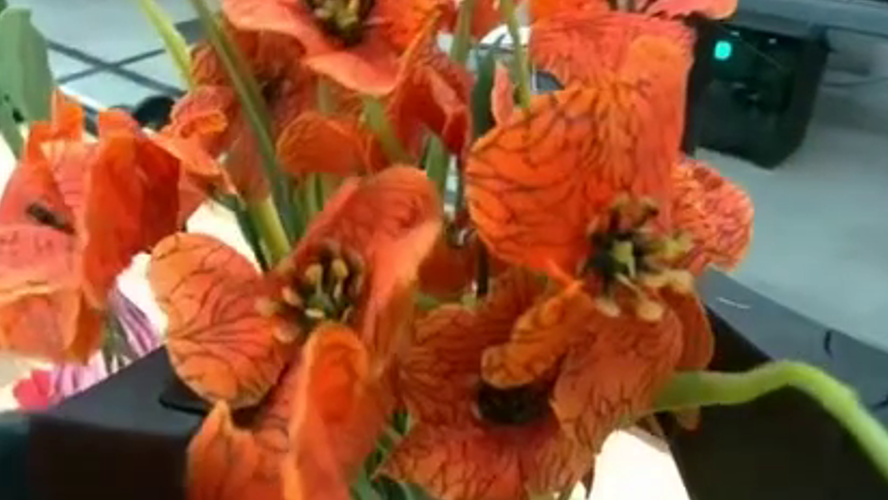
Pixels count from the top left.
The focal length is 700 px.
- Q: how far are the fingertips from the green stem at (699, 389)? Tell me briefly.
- 3.7 cm, roughly.
